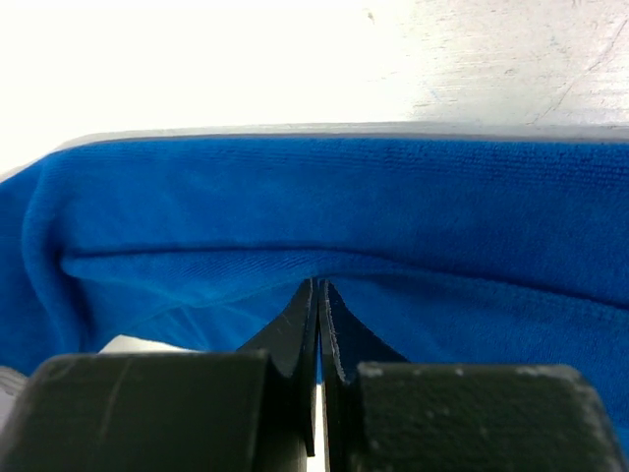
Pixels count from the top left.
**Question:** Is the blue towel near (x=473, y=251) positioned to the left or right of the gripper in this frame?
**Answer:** Right.

